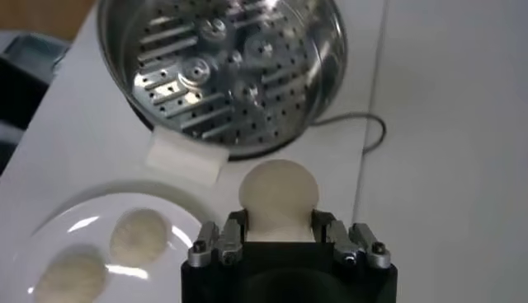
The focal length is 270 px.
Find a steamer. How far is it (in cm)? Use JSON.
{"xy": [222, 71], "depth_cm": 38.6}
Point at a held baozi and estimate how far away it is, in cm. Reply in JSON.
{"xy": [278, 198], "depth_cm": 23.0}
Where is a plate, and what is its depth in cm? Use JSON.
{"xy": [82, 218], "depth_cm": 41.9}
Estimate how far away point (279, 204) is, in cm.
22.9
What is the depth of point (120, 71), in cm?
32.3
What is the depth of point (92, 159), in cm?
45.7
